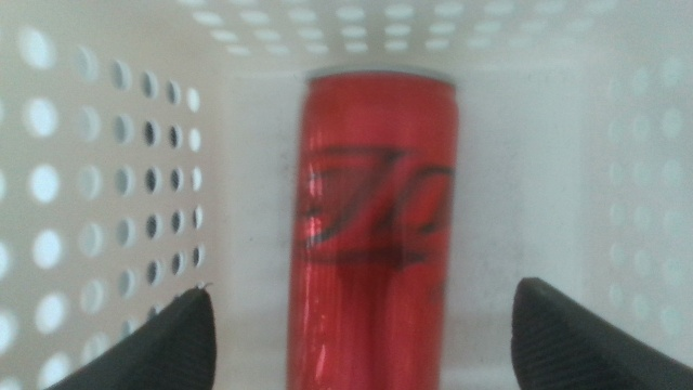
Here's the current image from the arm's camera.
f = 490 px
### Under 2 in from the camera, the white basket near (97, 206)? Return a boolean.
false

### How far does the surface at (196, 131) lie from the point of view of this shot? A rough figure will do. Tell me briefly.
The distance from the camera to the surface at (196, 131) is 7 in.

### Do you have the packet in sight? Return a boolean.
false

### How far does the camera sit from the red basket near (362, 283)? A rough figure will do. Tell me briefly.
I don't see the red basket anywhere in the frame.

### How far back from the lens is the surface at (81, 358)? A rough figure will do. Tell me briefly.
From the lens, the surface at (81, 358) is about 5 in away.

